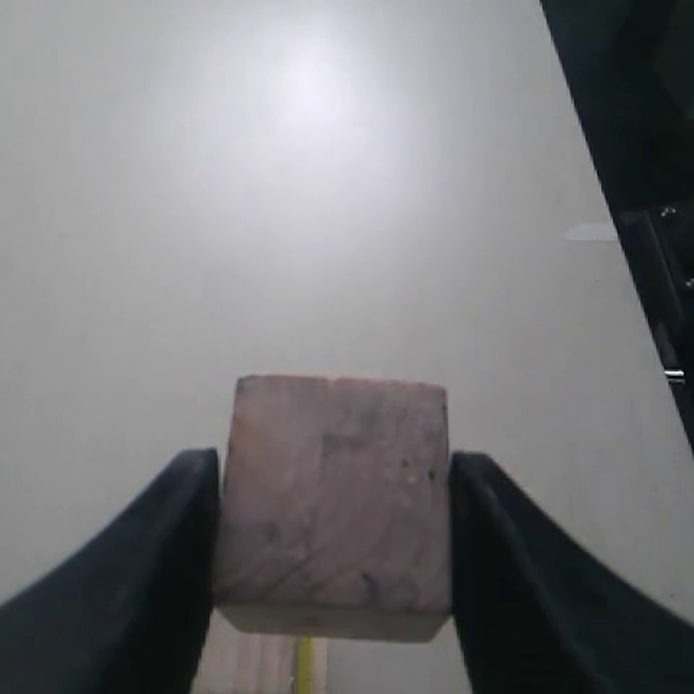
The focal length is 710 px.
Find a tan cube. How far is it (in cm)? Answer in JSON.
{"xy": [337, 447], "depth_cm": 11.4}
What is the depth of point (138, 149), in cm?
59.0
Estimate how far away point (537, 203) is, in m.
0.581
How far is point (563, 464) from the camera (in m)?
0.434
